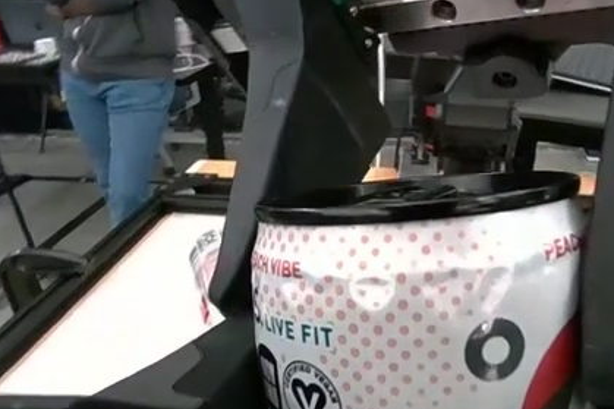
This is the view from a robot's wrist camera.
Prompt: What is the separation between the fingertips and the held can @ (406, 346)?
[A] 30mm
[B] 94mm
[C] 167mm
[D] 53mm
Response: [D] 53mm

